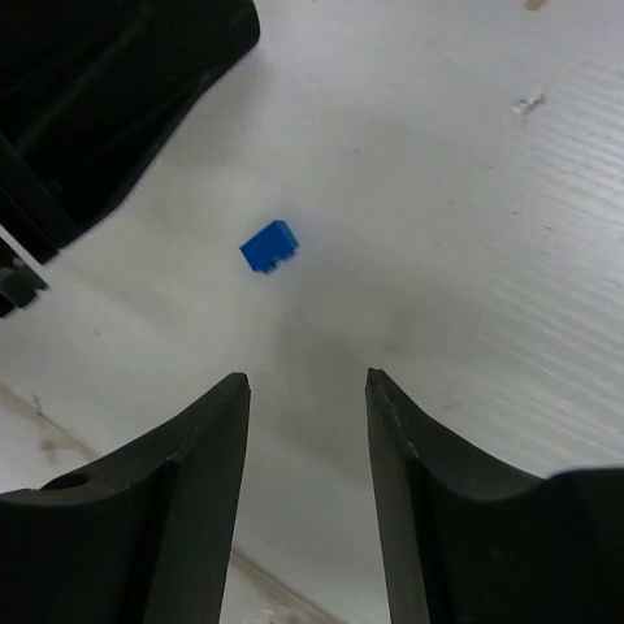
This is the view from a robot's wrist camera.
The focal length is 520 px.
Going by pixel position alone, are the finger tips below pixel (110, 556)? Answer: No.
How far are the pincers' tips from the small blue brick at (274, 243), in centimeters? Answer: Around 4.6 centimeters.
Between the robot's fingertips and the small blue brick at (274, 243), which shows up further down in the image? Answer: The robot's fingertips.
